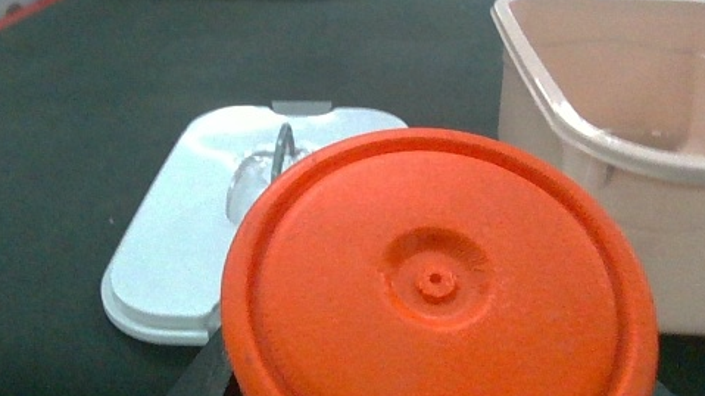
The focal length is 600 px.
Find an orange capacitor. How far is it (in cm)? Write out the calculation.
Position in the image: (437, 317)
Edge pixels: (221, 329), (657, 329)
Apparent size = 657 - 221 = 436 px
Real size: about 4.7 cm
Distance from the camera = focal length * real size / apparent size = 600 * 4.7 / 436 = 6.5 cm
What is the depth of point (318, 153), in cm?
7.2
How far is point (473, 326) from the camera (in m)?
0.063
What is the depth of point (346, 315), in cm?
6.3
